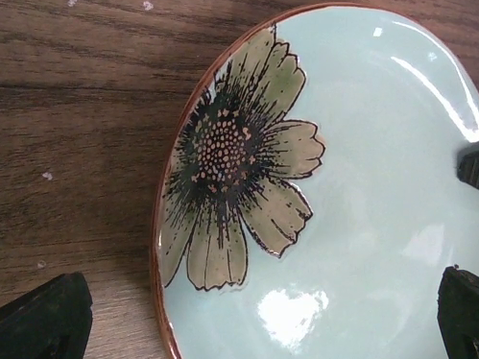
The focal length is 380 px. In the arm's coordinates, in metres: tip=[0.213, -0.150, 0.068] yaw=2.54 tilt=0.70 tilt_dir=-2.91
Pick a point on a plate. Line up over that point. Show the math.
Plate: at (313, 216)
Where the gripper would land: (196, 260)
Offset right in the picture ≈ 0.057 m
Offset up in the picture ≈ 0.012 m
Picture right, in the arm's axes = (cos(yaw), sin(yaw)) = (cos(2.54), sin(2.54)) = (-0.824, 0.566)
Picture up, in the arm's axes = (-sin(yaw), cos(yaw)) = (-0.566, -0.824)
Move = offset right * picture right + offset up * picture up = 0.057 * (-0.824, 0.566) + 0.012 * (-0.566, -0.824) = (-0.054, 0.022) m
Goal = tip + move = (0.213, -0.150) + (-0.054, 0.022) = (0.159, -0.128) m
Distance to move = sqrt((-0.054)^2 + 0.022^2) = 0.058 m
Lined up already (within 0.02 m)? 0.058 >= 0.02, so no
